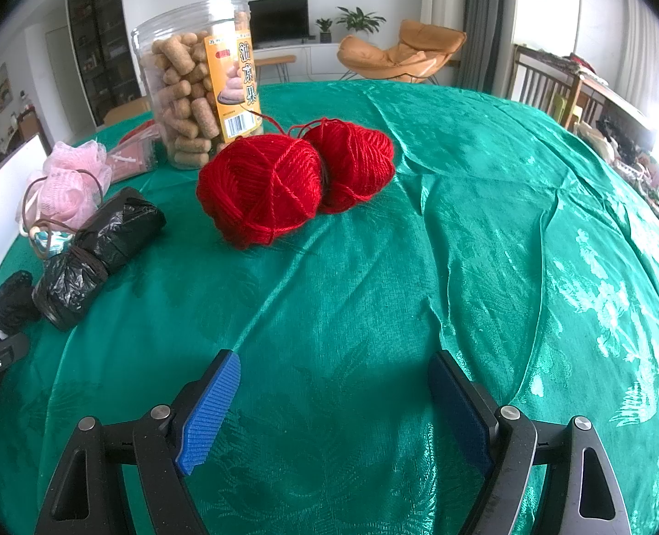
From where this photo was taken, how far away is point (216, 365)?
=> 3.6 in
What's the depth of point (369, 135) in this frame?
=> 5.5 in
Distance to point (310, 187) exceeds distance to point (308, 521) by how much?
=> 2.3 in
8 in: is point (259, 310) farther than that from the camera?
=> No
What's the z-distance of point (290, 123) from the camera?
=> 10.6 in
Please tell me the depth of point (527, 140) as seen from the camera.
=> 10.4 in
